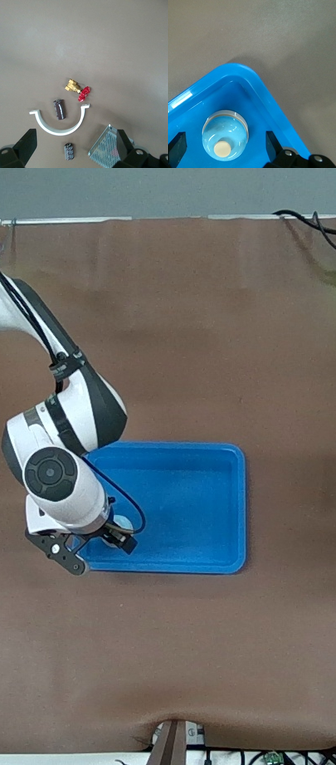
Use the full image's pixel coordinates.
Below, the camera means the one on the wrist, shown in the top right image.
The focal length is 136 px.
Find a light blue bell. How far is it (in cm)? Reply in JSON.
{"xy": [224, 134], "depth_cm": 15.9}
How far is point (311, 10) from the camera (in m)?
0.168
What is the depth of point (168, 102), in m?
0.162
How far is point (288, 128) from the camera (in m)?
0.162
